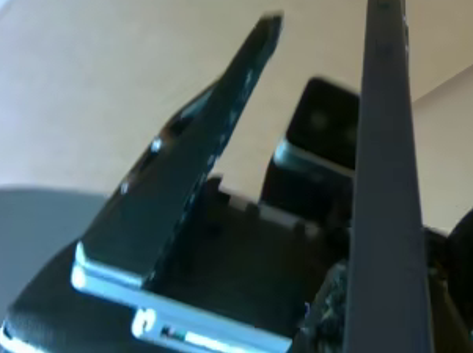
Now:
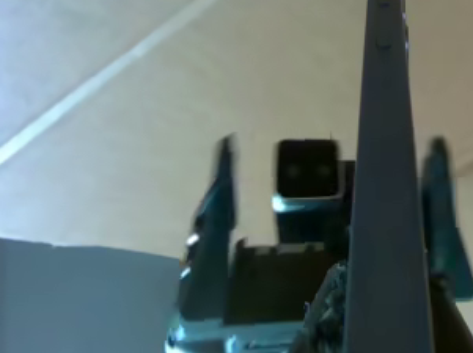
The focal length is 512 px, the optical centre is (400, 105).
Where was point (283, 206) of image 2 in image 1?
moved
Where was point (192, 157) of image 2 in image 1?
[127, 89]
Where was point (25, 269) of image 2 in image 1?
out of view
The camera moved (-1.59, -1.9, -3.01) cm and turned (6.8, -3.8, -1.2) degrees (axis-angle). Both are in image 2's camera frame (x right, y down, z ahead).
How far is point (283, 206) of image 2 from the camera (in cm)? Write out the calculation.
Same point in image 1: it moved, so can't triangulate
Depth by eye ≈ 30.2 cm
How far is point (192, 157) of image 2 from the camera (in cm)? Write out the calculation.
Same point in image 1: (127, 89)
Lens distortion: small
Corrected for the turn = (127, 89) rotated by (-6.8, 3.8, 1.2) degrees = (168, 144)
Shift in x = 168 - 192 = -24 px
Pixels from centre = 168 - 400 = -232 px
Depth = (focal length · move right - pixels from centre · move ahead) / shift = (512 · (-1.59) - (-232) · (-3.01)) / (-24) = (-814.08 - 698.32) / (-24) = -1512.4 / (-24) = 63.0 cm
